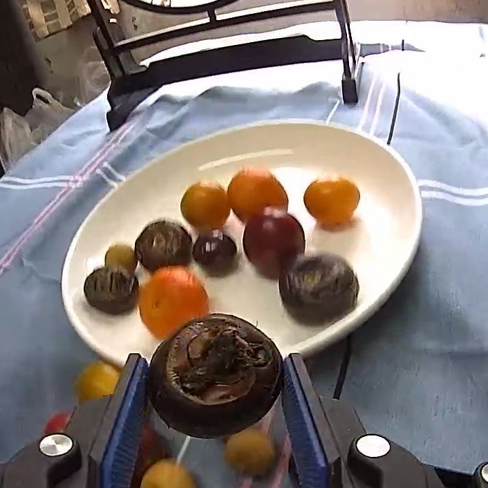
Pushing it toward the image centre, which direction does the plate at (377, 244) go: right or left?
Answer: left
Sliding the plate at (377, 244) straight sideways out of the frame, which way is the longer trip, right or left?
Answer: left
